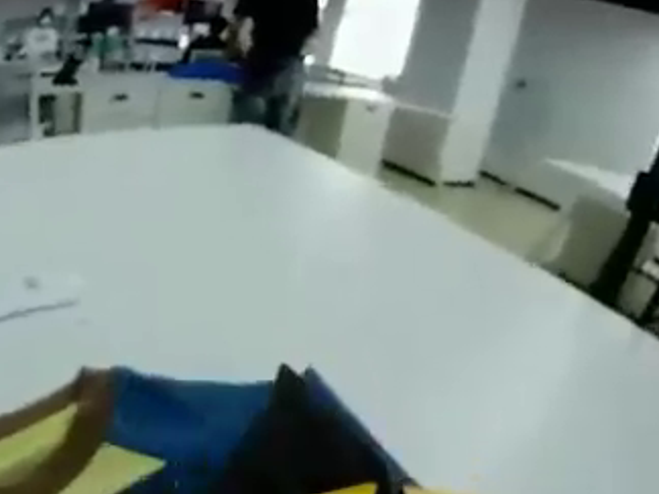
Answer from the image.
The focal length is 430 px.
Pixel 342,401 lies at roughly 21.7 cm from the camera.
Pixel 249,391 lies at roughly 21.3 cm from the camera.
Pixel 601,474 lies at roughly 17.9 cm from the camera.
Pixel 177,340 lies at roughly 24.3 cm from the camera.
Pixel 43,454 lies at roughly 14.4 cm from the camera.
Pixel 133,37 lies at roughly 464.0 cm from the camera.
